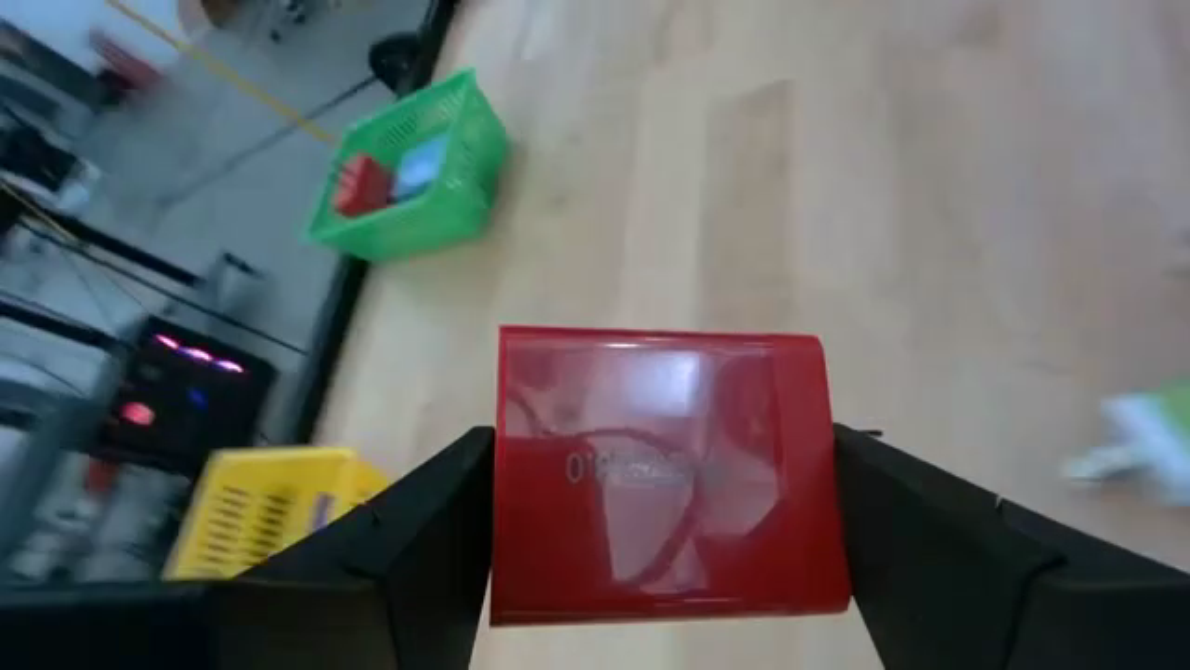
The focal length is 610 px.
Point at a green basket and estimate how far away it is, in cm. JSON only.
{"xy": [439, 216], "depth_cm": 39.8}
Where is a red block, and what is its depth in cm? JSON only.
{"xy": [666, 509], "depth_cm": 9.2}
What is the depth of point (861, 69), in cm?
30.0
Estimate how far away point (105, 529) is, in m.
2.415
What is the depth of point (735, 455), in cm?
9.5
